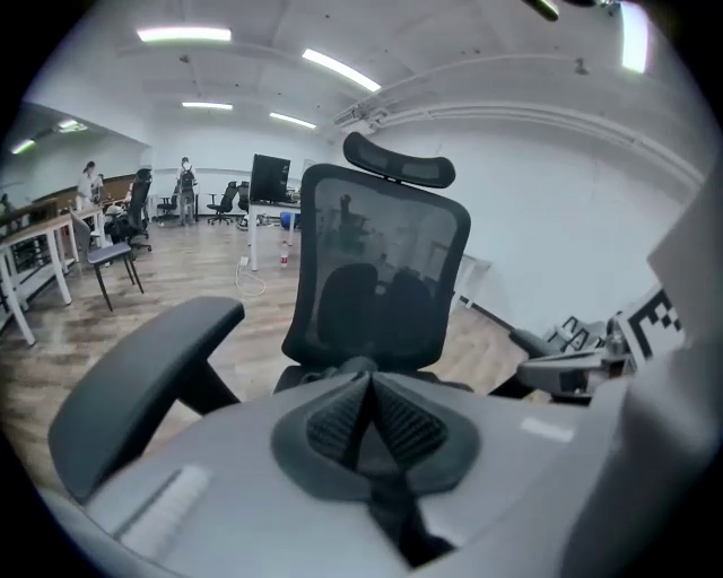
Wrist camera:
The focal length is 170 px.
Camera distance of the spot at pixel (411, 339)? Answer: Roughly 19.2 inches from the viewpoint.
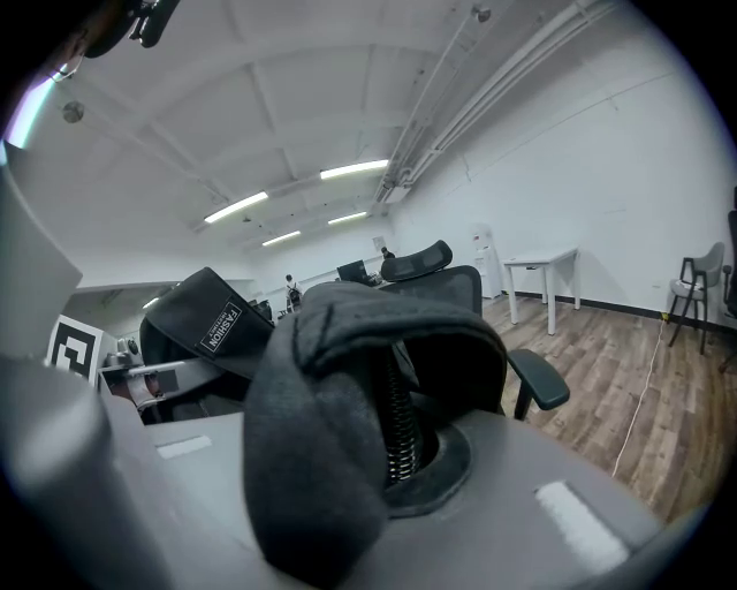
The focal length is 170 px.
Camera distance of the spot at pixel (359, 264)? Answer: Roughly 98.1 inches from the viewpoint.
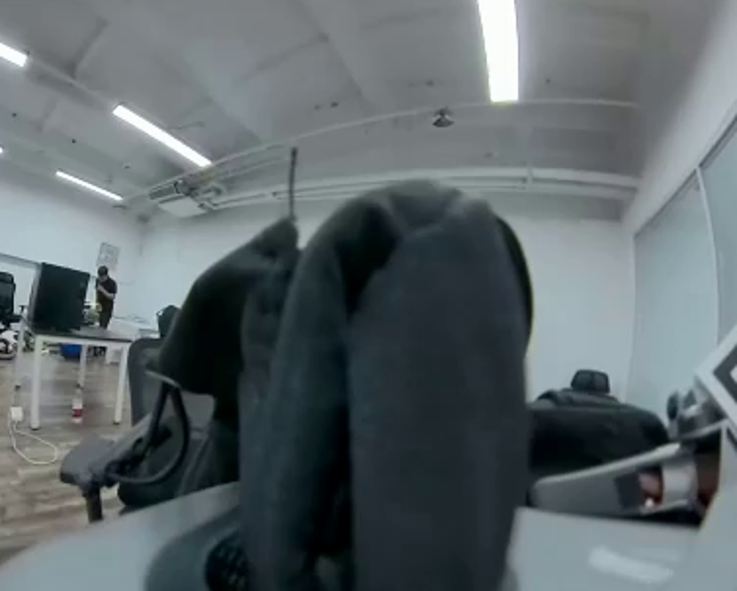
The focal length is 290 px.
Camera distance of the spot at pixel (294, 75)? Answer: Roughly 111.6 inches from the viewpoint.
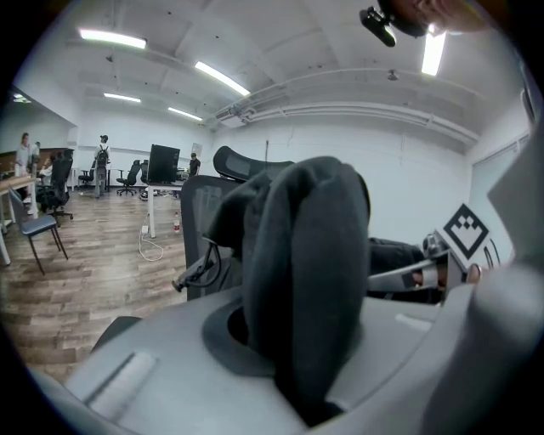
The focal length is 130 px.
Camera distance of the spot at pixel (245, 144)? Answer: Roughly 156.0 inches from the viewpoint.
